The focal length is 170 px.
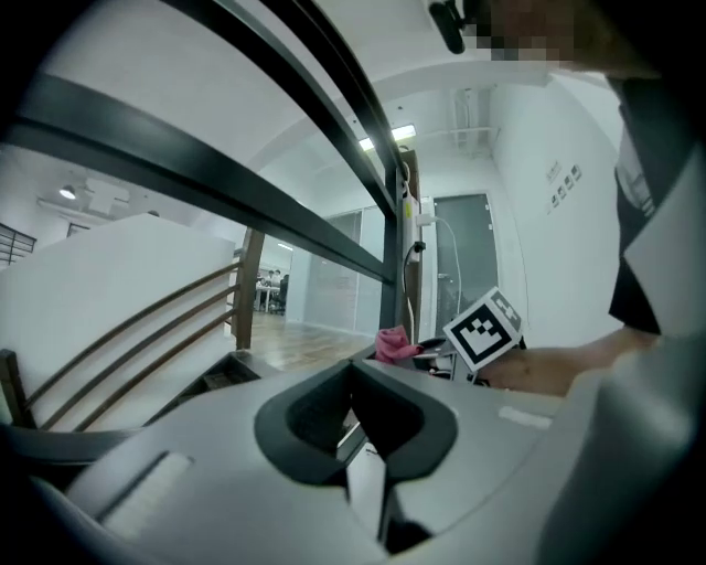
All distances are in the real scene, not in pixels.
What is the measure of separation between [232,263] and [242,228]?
1.251 metres

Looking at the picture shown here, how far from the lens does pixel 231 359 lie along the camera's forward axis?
107.8 centimetres

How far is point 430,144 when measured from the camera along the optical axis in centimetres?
221.6

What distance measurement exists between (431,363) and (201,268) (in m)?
1.552

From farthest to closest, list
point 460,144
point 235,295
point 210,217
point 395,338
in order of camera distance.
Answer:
point 210,217, point 460,144, point 235,295, point 395,338

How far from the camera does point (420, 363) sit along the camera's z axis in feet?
0.776

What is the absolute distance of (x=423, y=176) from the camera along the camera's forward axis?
2.441 m

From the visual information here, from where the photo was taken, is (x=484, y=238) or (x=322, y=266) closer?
(x=484, y=238)

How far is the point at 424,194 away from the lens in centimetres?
240.7

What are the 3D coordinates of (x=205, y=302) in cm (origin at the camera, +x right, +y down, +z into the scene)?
(-110.4, 16.8, 104.8)

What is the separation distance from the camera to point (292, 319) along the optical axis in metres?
2.990

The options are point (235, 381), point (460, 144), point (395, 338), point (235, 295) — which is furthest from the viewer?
point (460, 144)

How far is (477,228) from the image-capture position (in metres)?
2.038

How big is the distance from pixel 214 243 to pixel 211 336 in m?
0.768

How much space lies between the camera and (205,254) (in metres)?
1.100

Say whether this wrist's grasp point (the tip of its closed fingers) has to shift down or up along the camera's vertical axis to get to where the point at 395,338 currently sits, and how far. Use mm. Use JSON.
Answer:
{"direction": "down", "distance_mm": 49}

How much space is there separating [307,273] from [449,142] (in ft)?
11.640

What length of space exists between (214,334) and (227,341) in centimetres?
13.8

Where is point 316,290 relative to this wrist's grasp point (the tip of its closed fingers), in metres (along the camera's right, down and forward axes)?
(-0.664, 0.138, 3.132)

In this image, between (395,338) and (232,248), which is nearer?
(395,338)

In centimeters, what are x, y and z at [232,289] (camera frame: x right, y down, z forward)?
(-100.2, 7.4, 126.0)

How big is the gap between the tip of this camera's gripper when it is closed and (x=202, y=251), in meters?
1.565

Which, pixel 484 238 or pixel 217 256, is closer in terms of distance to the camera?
pixel 217 256

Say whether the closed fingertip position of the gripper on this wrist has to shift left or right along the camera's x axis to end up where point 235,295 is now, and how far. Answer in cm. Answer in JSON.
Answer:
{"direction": "left", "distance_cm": 98.0}

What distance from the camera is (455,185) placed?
7.090 ft

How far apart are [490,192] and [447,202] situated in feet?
2.257

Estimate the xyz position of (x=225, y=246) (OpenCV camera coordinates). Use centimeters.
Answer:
(-109.4, -30.5, 126.7)
